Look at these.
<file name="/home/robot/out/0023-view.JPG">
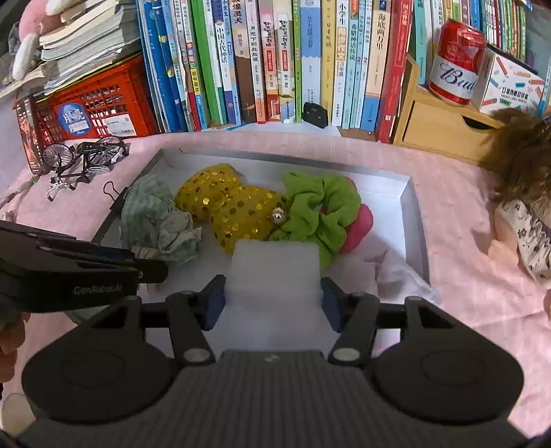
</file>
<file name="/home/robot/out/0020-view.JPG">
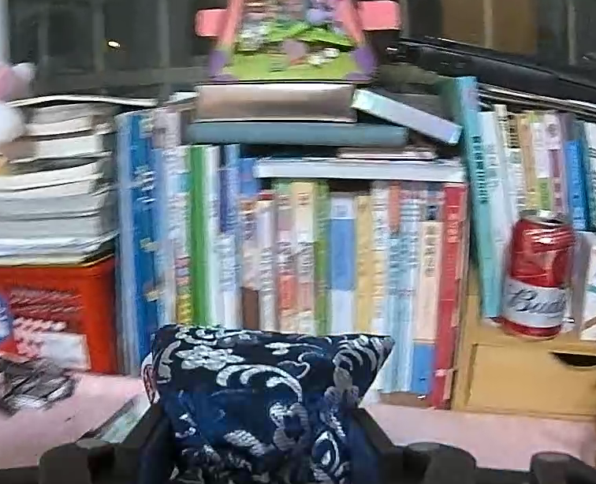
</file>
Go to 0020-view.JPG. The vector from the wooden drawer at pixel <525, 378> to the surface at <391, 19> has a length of 39.6 centimetres.
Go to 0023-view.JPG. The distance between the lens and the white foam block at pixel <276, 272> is 14.0 centimetres.
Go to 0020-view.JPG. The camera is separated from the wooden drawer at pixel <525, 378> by 54.1 centimetres.
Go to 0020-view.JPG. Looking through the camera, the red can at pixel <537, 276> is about 50.7 centimetres away.
